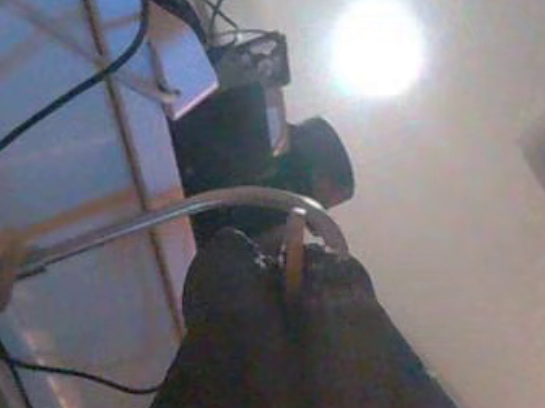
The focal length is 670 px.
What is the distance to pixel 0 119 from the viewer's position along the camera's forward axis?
20.61 inches

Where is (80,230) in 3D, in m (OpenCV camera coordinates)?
(-0.183, 0.026, 0.611)

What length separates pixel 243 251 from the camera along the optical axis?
0.09 metres

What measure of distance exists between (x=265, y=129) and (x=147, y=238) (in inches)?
7.78

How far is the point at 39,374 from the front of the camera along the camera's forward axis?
2.302ft

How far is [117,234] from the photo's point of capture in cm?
57.1

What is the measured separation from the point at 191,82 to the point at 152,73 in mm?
33

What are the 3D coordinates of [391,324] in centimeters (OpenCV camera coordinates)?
(1.3, 1.3, 7.4)

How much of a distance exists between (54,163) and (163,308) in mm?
229

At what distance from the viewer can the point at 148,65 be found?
1.771 ft

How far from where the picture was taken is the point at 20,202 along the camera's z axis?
574mm

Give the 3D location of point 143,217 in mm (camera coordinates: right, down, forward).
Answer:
(-115, 13, 577)

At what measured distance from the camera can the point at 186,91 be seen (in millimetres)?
557

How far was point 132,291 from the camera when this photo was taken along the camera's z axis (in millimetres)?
692

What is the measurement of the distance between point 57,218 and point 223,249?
54.0 centimetres

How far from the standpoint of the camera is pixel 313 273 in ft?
0.27

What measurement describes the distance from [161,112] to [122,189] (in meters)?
0.08
